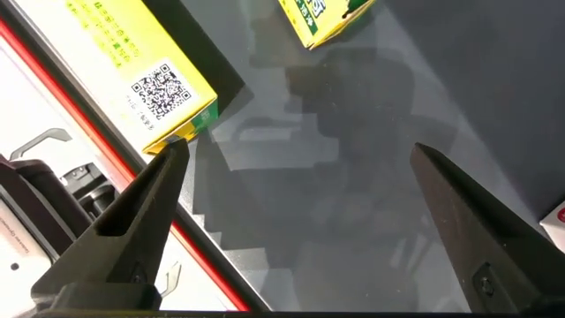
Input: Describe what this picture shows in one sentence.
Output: Two dark gripper fingers reach over a grey surface holding yellow and green boxes, with a red strip running along its edge at the left.
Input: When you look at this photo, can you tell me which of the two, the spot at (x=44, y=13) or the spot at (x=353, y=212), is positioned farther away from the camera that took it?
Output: The spot at (x=353, y=212) sits farther back.
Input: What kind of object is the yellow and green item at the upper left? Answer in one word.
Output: Box
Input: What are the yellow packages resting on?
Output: A smooth grey surface
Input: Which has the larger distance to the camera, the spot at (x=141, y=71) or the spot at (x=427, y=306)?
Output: Looks like the spot at (x=427, y=306).
